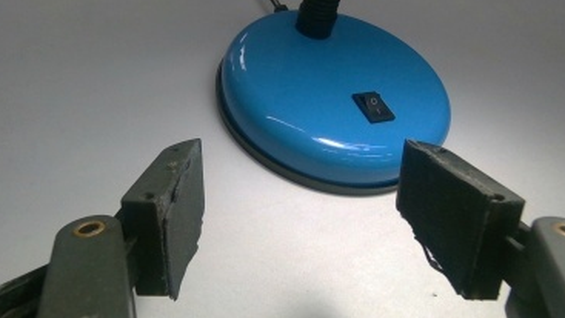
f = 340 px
[INFO] the point at (125, 169) range from camera: 15.9 cm
[INFO] Euclidean distance the point at (239, 72) to the point at (171, 31): 8.6 cm
[INFO] distance from camera to the point at (171, 31): 23.1 cm
[INFO] range to the point at (348, 92): 18.6 cm
[INFO] the point at (547, 168) depth from viewpoint: 22.1 cm
[INFO] viewer distance to the point at (239, 72): 18.1 cm
[INFO] the point at (222, 240) depth: 14.7 cm
[INFO] depth at the point at (265, 226): 15.5 cm
